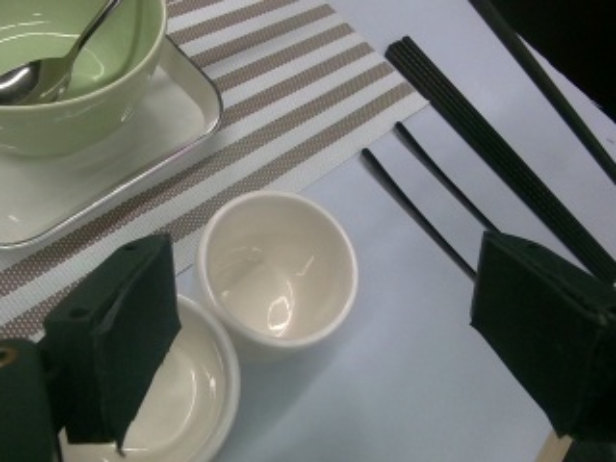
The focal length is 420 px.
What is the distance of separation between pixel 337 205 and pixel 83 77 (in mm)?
161

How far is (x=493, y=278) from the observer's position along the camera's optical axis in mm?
94

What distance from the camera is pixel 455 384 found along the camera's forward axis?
236mm

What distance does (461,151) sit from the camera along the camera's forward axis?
31.5cm

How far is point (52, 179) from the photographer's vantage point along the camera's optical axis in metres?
0.20

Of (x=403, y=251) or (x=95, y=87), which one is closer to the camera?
(x=95, y=87)

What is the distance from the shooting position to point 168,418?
0.18m

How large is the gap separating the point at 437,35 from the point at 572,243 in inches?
7.98

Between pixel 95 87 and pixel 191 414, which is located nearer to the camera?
pixel 191 414

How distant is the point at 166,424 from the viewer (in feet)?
0.58

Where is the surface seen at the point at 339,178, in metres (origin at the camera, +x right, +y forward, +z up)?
(0.020, 0.268, 0.034)

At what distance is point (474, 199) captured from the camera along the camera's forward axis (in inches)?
11.78

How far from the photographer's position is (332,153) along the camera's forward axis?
27.4 centimetres

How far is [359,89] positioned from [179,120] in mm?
135

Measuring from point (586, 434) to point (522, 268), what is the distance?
0.03 m

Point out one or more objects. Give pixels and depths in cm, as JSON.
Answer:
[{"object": "white cup", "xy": [278, 268], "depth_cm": 22.0}, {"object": "small white dish", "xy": [185, 395], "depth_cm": 18.3}, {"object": "small square tray", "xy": [70, 193], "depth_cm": 20.5}, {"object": "spoon", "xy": [35, 74], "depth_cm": 19.1}]

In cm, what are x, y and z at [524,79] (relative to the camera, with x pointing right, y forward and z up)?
(19.2, 37.9, 13.4)

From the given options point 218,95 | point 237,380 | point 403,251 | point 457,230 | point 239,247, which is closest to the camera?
point 237,380
